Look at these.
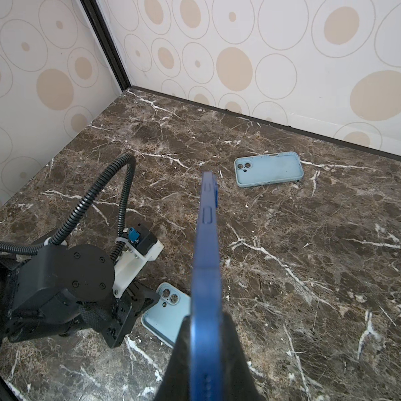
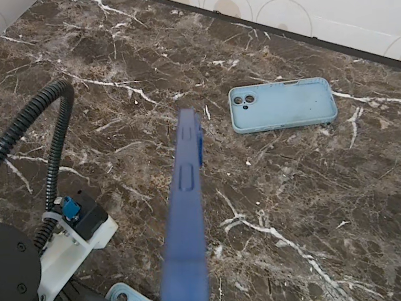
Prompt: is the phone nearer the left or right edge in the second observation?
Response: Right

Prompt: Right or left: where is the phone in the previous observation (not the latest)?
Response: Right

